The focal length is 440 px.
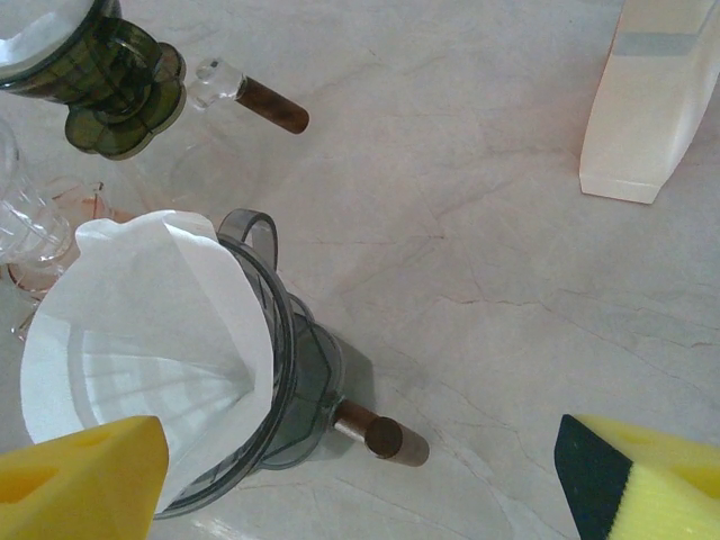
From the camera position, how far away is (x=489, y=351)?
0.980 ft

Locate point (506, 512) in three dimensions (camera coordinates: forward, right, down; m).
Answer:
(0.265, 0.092, 0.146)

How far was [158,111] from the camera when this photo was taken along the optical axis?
28.9 cm

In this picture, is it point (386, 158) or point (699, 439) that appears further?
point (386, 158)

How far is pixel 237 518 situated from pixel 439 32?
0.43 metres

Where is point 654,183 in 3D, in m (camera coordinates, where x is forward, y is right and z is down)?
(0.299, 0.204, -0.060)

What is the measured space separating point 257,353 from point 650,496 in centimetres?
11.6

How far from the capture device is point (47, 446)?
7.6 centimetres

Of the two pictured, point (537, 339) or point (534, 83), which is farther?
point (534, 83)

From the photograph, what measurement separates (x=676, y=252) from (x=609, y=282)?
0.05 meters

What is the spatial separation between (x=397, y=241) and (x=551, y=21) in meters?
0.23

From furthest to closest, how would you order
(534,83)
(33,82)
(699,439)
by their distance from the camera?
(534,83)
(699,439)
(33,82)

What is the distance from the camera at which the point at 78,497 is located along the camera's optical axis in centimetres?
6.5

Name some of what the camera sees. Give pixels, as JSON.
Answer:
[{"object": "grey dripper", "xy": [298, 394]}]

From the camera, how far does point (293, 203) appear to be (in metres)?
0.38

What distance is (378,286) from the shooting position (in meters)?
0.33

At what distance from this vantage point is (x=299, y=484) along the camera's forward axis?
0.989ft

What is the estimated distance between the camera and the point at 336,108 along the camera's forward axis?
401 mm
